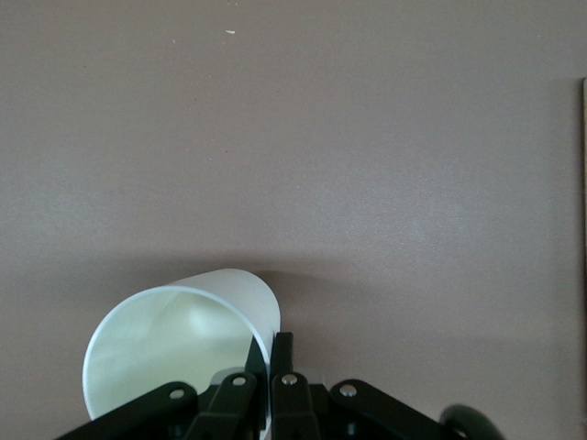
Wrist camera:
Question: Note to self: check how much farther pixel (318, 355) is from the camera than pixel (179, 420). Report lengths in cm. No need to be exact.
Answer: 12 cm.

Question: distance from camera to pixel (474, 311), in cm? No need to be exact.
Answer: 22 cm.

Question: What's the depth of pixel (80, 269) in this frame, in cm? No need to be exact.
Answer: 23 cm.

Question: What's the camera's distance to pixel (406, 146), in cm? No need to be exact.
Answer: 23 cm.

